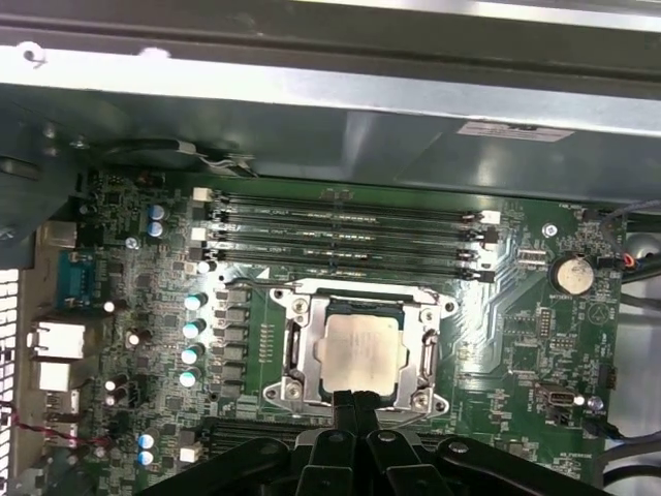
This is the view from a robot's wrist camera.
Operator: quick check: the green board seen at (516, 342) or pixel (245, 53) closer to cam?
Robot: pixel (245, 53)
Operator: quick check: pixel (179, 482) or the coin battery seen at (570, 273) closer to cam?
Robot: pixel (179, 482)
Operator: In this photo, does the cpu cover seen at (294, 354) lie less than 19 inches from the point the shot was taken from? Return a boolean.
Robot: true
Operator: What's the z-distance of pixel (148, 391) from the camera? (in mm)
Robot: 226 millimeters
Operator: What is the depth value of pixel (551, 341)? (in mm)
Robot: 227 millimeters
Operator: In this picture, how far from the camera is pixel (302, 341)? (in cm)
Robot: 21.9 centimeters
